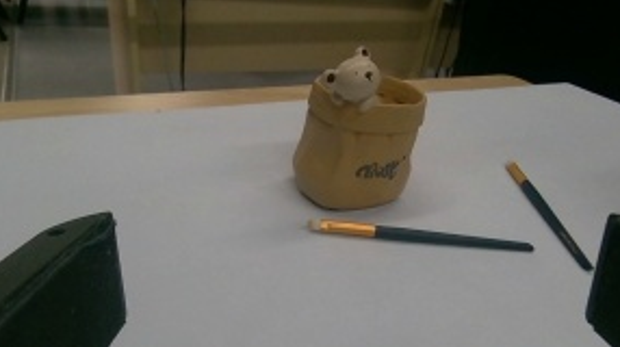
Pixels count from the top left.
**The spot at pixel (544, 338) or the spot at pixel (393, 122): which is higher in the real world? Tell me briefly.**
It's the spot at pixel (393, 122).

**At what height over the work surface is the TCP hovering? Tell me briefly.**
The tips are 4.4 inches up.

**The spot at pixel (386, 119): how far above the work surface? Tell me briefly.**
Its height is 2.7 inches.

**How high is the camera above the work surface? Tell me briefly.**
It's 6.9 inches up.

